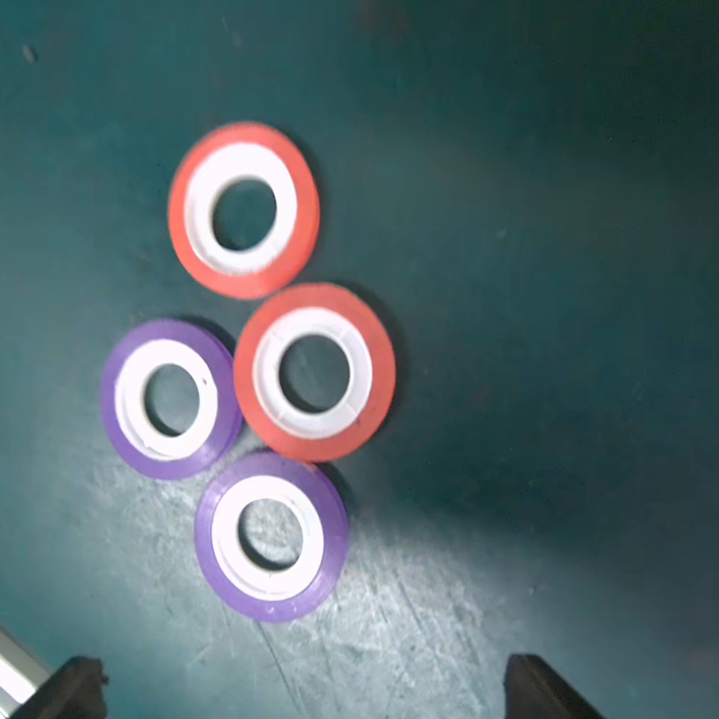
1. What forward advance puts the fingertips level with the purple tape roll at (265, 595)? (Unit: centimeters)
6.1
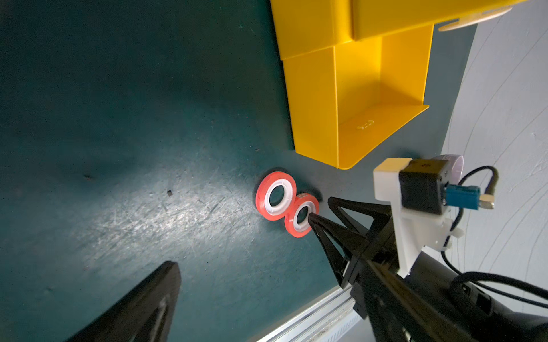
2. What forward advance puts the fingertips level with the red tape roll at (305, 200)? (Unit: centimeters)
12.9
